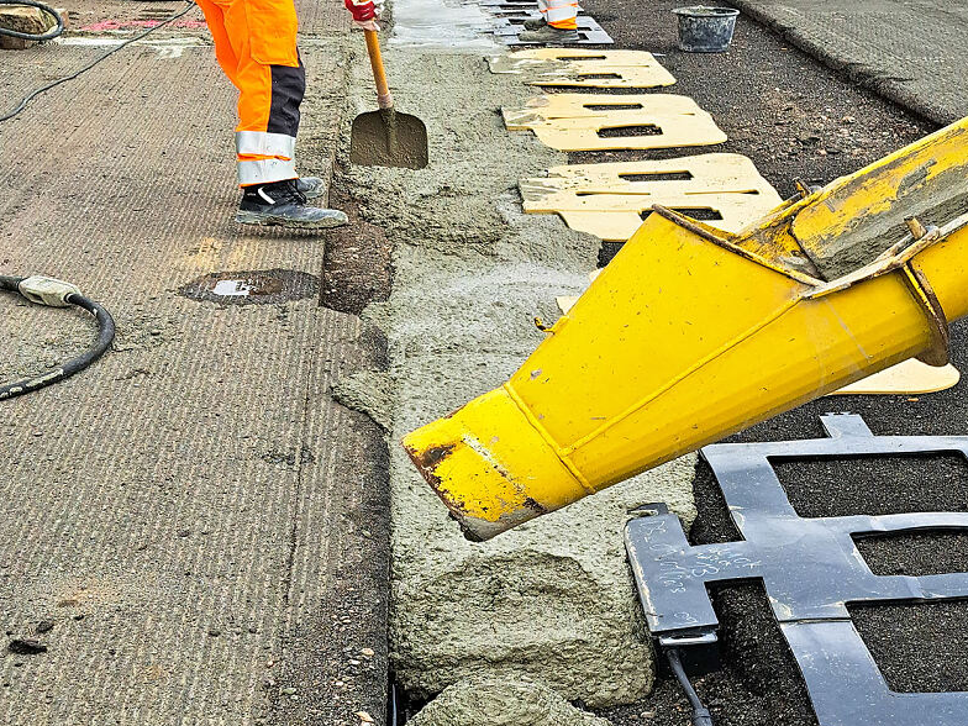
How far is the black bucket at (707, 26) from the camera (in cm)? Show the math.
Edge pixels: (674, 13), (739, 13)
Real size ≈ 40.2 cm
Apparent size = 739 - 674 = 65 px
Focal length ≈ 1540 px
Distance from the camera = focal length * real size / apparent size = 1540 * 40.2 / 65 = 952.4 cm
